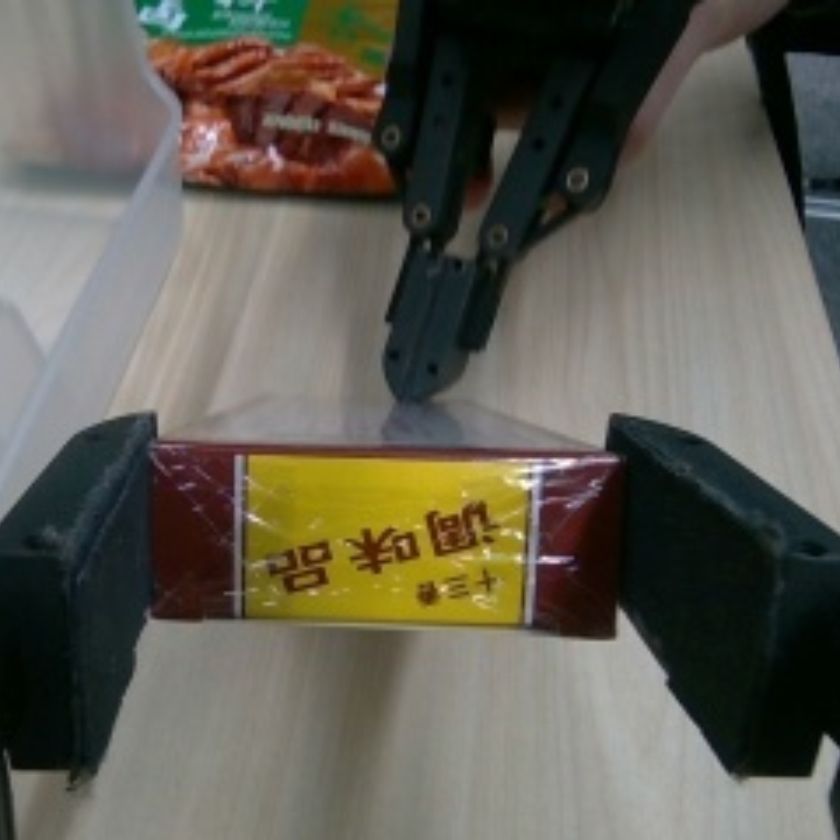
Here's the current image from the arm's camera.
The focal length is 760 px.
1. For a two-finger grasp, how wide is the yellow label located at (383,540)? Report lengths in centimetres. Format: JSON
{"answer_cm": 1.9}
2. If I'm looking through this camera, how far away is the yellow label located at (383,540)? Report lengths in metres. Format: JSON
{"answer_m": 0.089}
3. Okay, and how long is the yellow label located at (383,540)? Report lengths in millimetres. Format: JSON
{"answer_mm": 33}
